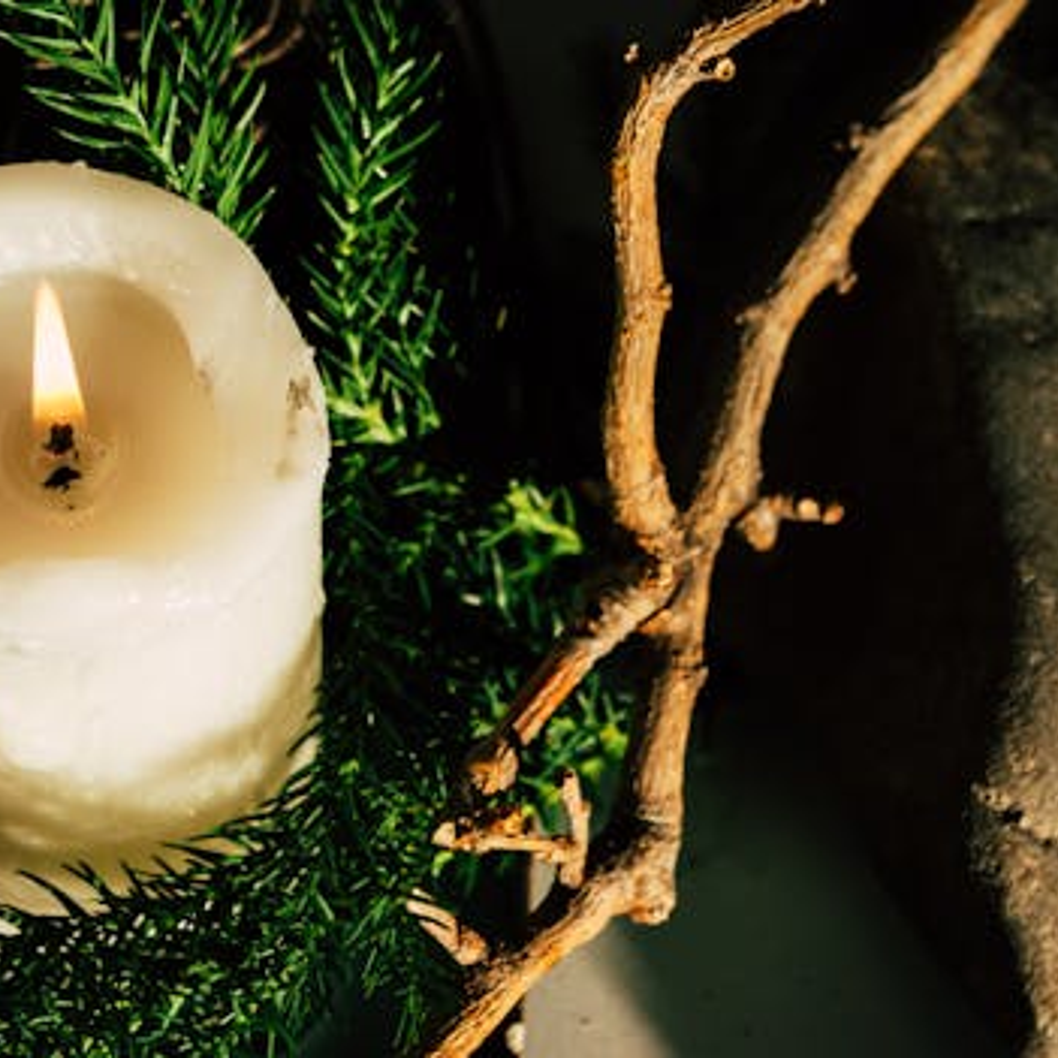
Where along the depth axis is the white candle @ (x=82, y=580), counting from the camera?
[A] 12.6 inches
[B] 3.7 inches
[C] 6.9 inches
[A] 12.6 inches

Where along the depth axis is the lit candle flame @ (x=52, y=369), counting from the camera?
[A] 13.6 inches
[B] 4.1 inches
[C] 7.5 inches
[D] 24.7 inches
[A] 13.6 inches

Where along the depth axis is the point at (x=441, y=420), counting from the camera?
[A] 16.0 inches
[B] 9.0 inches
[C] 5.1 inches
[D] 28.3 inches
[A] 16.0 inches

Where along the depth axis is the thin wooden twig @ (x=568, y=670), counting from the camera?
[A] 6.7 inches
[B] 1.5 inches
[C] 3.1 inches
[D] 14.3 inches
[D] 14.3 inches

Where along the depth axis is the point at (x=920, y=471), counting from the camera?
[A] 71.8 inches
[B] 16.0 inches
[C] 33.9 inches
[B] 16.0 inches

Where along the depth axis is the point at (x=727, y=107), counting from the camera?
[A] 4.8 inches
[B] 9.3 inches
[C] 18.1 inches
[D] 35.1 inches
[C] 18.1 inches

